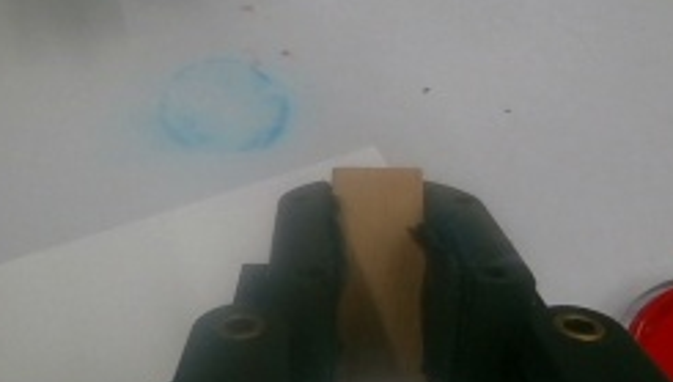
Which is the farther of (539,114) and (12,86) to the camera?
(539,114)

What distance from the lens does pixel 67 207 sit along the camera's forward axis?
0.659ft

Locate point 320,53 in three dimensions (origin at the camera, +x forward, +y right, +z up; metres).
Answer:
(0.247, -0.007, 0.056)

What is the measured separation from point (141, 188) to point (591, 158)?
0.17m

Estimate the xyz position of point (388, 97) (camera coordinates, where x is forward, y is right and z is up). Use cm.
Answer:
(23.9, 2.1, 3.7)

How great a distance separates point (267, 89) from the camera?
23.5 centimetres

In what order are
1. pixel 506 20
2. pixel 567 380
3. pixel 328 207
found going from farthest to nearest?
pixel 506 20 → pixel 328 207 → pixel 567 380

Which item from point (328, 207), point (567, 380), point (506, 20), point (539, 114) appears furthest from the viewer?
point (506, 20)

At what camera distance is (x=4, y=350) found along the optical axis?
17.5cm

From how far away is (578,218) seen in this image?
0.22m

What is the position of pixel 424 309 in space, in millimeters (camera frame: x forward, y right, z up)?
(93, 14, -19)

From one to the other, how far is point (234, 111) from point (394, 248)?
14.5 centimetres

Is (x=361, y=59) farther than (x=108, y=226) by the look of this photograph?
Yes

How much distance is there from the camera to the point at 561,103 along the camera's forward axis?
248 millimetres

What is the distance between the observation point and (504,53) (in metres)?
0.26

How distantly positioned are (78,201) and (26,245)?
0.071 feet

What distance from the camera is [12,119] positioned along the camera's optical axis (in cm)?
21.6

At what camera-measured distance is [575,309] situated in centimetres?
7.5

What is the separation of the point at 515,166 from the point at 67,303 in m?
0.17

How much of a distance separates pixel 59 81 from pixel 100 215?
62mm

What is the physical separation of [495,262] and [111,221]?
0.15 m

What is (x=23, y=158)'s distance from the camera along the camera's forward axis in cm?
20.9

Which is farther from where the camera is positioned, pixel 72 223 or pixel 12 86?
pixel 12 86
